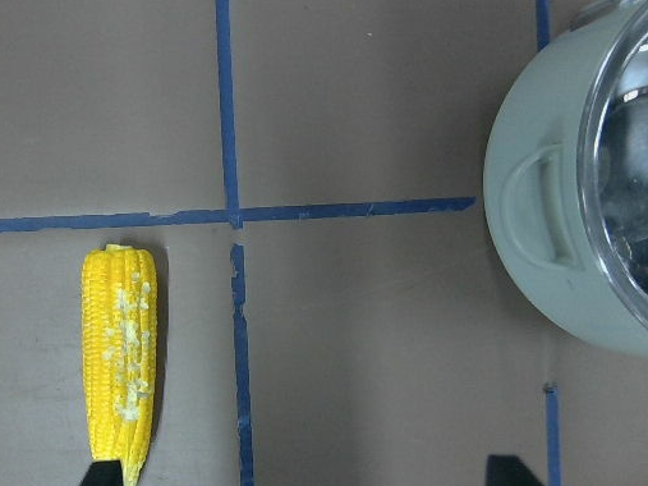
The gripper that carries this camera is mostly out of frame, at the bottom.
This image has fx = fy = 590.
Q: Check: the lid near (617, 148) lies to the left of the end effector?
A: No
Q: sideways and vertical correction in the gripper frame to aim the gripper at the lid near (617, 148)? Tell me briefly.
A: Shift 23.2 centimeters right and 10.4 centimeters up.
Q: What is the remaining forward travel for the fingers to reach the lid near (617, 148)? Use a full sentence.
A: The forward offset of the lid near (617, 148) from the gripper's fingertips along the tool axis is 25.6 centimeters.
